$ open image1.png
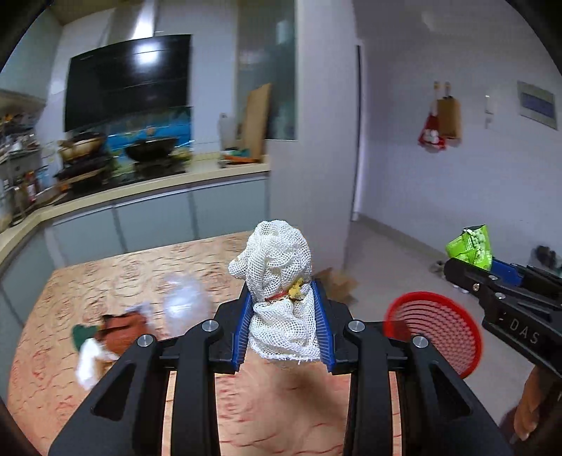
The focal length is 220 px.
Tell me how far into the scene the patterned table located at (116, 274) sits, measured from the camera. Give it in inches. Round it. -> I'd estimate 15in.
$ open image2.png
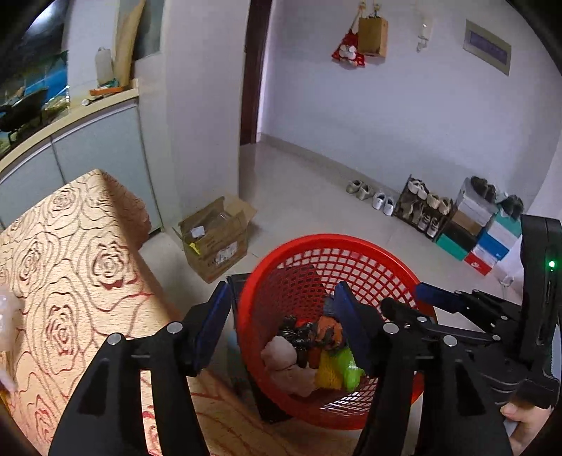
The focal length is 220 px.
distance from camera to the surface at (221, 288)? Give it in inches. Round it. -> Around 4in.
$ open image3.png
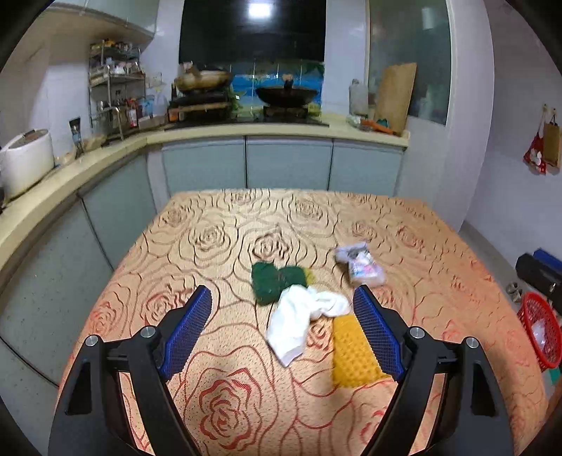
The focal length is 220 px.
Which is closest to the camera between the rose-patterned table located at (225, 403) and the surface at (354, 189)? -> Pretty sure it's the rose-patterned table located at (225, 403).
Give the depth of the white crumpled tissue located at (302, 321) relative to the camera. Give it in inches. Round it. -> The camera is 7in from the white crumpled tissue located at (302, 321).
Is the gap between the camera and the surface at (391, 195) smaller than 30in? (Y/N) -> N
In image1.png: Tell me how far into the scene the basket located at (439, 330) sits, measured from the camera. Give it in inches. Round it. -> 13in, roughly.
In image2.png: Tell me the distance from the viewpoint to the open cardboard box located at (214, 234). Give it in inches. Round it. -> I'd say 32in.
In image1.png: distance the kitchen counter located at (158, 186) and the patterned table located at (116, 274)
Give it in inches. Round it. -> Looks like 21in.
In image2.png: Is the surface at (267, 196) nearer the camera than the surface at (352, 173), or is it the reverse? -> Looks like the surface at (267, 196).
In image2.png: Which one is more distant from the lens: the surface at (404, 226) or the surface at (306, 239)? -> Probably the surface at (404, 226).
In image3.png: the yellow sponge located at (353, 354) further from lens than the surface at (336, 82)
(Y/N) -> N
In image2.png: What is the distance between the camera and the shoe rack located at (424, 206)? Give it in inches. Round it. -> Around 50in.
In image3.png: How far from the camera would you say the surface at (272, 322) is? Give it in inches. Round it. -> 8in from the camera.
